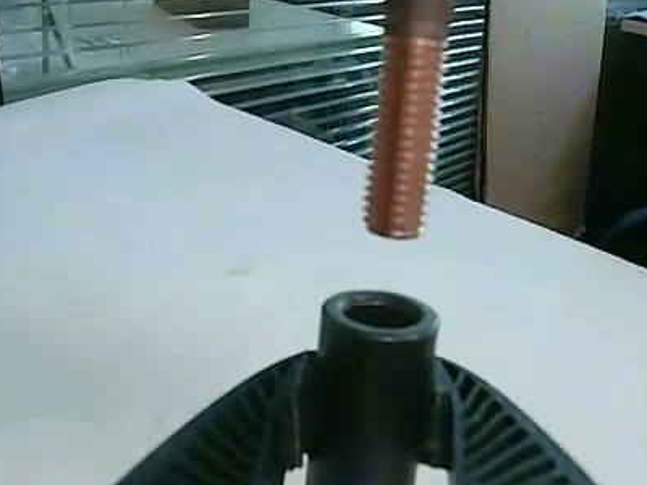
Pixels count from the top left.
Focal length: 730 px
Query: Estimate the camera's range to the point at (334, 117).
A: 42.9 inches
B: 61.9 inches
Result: A
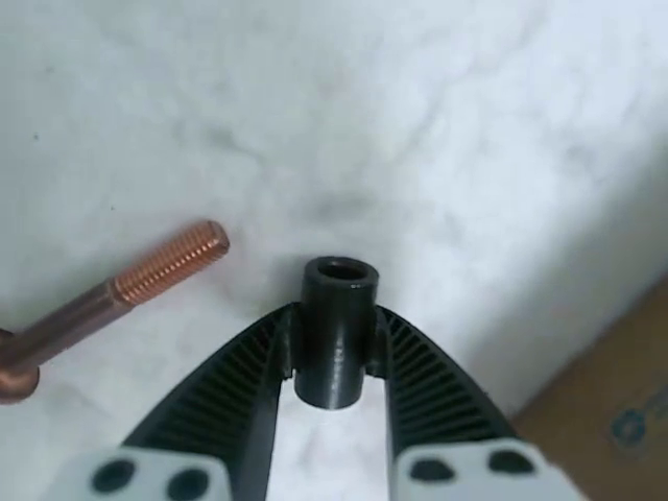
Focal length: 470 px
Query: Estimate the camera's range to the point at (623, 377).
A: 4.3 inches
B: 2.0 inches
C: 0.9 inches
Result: A
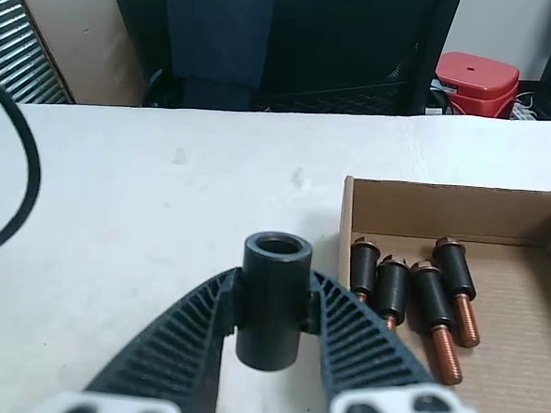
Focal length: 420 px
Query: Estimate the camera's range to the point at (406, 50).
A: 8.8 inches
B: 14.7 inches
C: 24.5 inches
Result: C
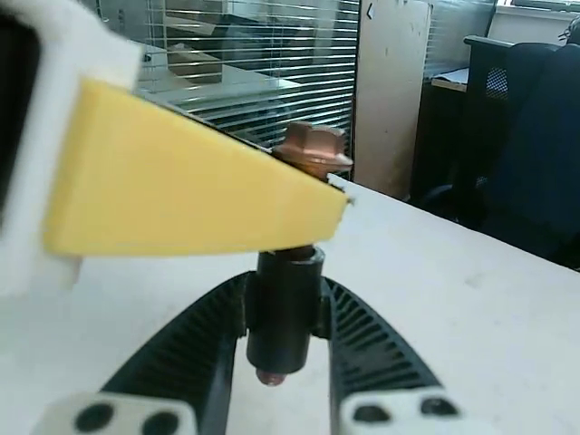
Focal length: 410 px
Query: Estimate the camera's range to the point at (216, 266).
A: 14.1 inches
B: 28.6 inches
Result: A
